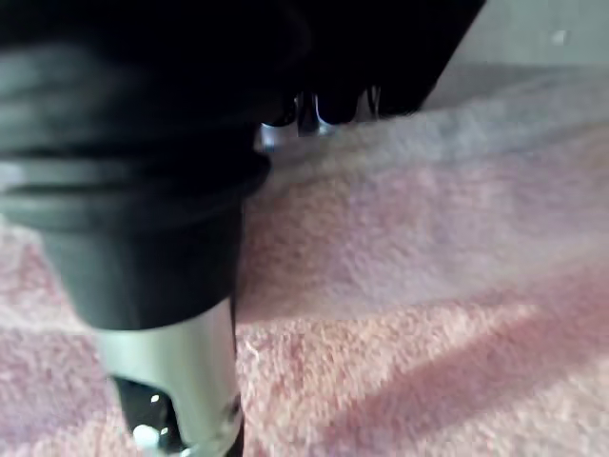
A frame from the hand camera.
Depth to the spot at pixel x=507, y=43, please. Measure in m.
Roughly 0.133 meters from the viewpoint.

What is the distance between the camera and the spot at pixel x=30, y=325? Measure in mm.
98 millimeters.

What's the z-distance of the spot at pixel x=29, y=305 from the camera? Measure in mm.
I'd say 95 millimeters.

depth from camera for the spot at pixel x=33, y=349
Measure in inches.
Somewhere near 4.2 inches.

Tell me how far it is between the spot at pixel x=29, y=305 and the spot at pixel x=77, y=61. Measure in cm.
They're about 9.5 centimeters apart.

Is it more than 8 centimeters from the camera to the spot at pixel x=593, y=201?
yes

